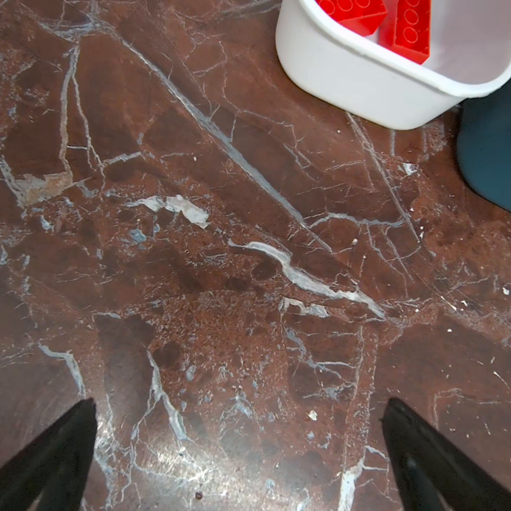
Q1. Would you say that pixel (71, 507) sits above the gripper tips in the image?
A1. no

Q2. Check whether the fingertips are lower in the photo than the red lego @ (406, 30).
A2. yes

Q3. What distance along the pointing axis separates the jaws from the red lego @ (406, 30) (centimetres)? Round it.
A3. 22 centimetres

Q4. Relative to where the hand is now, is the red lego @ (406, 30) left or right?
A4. right

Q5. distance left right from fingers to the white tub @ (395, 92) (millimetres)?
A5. right 107 millimetres

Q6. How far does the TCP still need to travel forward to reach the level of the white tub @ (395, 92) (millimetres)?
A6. 155 millimetres

